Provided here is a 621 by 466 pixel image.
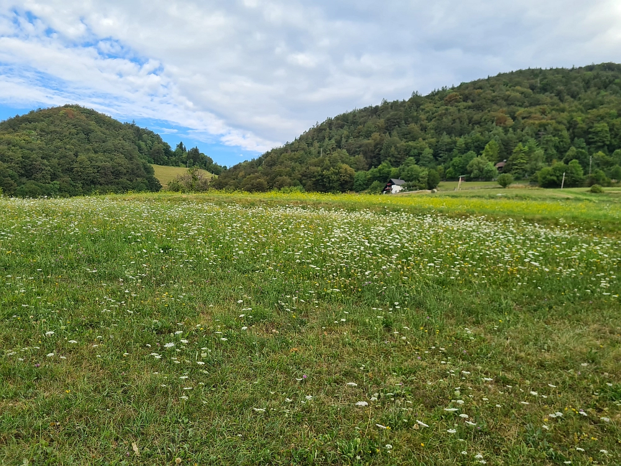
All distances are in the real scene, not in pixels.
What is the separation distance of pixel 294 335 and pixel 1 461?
127 inches

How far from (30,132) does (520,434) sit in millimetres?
94039

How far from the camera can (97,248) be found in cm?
809

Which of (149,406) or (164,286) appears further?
(164,286)

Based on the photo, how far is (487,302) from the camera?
6.46m

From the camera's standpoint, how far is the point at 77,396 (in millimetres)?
3455

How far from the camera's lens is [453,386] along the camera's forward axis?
398 cm

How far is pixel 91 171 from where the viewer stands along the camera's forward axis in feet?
190

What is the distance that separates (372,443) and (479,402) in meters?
1.45

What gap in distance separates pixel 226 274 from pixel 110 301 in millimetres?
2248

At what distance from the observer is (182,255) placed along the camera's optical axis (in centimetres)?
820

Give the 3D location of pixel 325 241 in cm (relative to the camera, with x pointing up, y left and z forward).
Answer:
(-25, -44, 1002)

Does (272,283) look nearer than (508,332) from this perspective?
No

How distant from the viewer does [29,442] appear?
9.45 ft

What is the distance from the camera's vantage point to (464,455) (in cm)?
303

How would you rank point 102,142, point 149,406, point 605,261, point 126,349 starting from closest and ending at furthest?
point 149,406 < point 126,349 < point 605,261 < point 102,142

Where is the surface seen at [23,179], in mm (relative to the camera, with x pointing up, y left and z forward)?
(8254, 44039, 51125)

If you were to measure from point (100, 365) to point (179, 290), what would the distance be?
2.26m

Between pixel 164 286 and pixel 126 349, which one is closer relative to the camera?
pixel 126 349

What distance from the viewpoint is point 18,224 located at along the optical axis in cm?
981

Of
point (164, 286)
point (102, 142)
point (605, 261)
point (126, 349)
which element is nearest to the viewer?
point (126, 349)

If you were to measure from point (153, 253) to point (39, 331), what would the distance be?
359 centimetres

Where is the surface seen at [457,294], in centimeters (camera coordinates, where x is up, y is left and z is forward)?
(-124, -296, 670)
